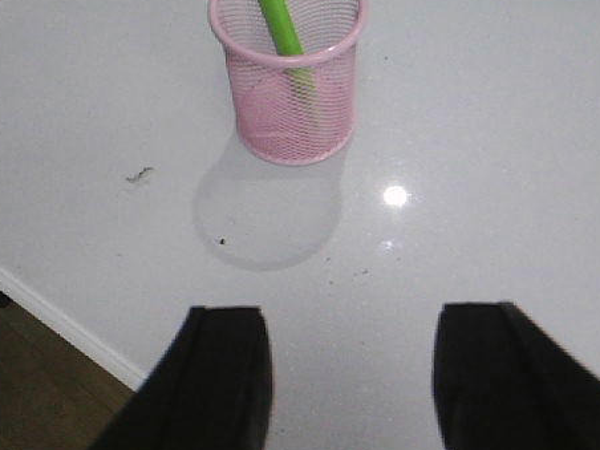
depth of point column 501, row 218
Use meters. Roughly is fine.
I'd estimate 0.40 m.
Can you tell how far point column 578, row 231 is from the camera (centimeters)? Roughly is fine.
Its depth is about 39 cm.
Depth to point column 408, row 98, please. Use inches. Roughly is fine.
Close to 18 in.
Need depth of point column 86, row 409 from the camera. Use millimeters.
Around 1148 mm.
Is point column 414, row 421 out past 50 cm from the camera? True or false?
False.
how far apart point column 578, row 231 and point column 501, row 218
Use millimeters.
Roughly 47 mm in a straight line.
